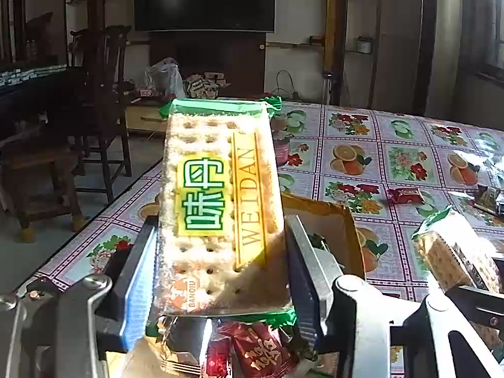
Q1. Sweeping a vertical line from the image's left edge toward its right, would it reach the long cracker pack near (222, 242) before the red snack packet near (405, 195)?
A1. yes

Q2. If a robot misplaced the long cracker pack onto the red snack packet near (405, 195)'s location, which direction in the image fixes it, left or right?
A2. left

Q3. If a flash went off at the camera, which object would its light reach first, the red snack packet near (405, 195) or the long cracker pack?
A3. the long cracker pack

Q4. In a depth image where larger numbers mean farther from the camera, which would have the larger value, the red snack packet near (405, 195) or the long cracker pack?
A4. the red snack packet

